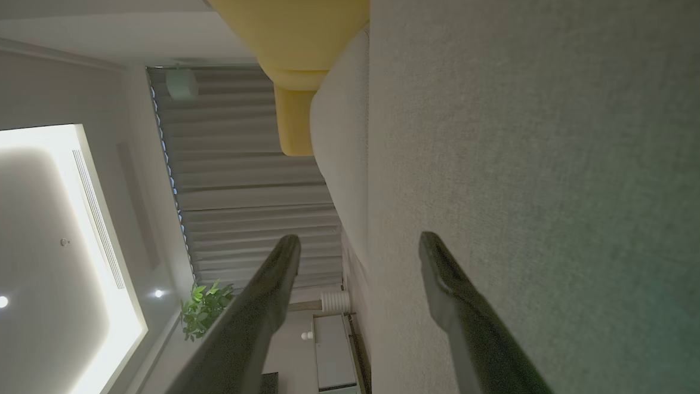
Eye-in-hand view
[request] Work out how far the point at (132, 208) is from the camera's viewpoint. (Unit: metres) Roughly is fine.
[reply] roughly 3.1m
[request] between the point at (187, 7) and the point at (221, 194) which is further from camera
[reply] the point at (221, 194)
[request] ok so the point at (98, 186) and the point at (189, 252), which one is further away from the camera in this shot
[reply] the point at (189, 252)
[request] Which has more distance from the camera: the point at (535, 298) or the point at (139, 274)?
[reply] the point at (139, 274)
